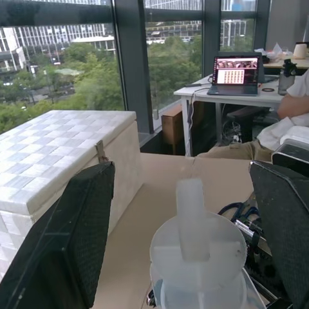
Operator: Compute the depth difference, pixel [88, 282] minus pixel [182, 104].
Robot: -161.7 cm.
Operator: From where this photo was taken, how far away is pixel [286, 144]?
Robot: 14.9 cm.
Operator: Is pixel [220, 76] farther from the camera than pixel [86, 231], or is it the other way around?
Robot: Pixel [220, 76].
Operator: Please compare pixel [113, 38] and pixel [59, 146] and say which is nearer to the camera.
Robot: Pixel [59, 146].
